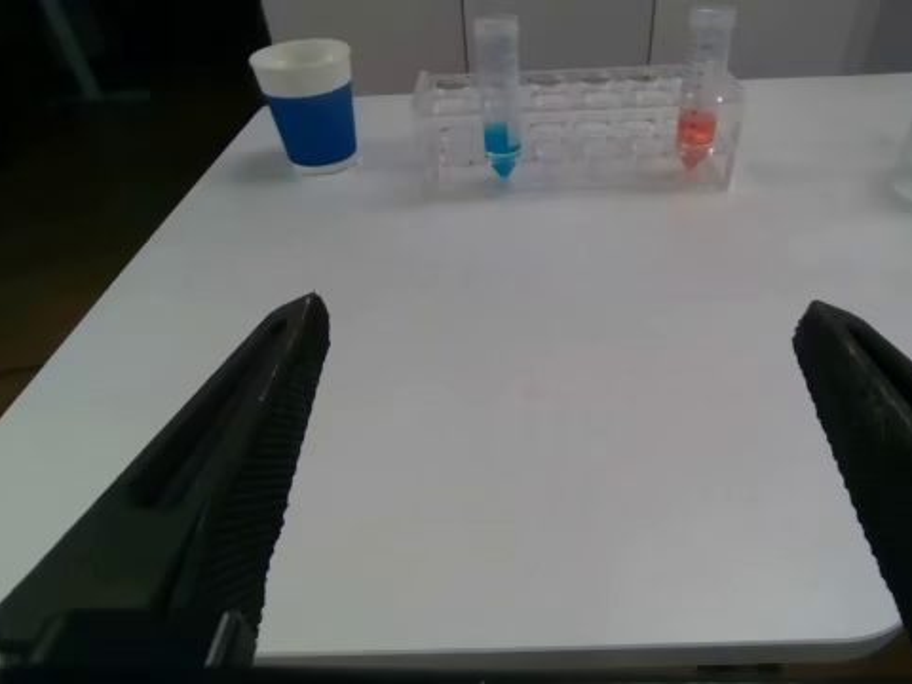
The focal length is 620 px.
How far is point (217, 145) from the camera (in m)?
2.504
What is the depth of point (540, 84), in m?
0.482
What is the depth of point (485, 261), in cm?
40.8
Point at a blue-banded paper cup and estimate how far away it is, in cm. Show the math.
Pixel: (301, 67)
Edge pixels: (298, 39), (309, 172)
Size in pixels = sqrt((309 - 298)^2 + (172 - 39)^2) = 133 px
Physical size: about 10.7 cm
Depth = focal length * physical size / size in pixels = 620 * 10.7 / 133 = 49.9 cm
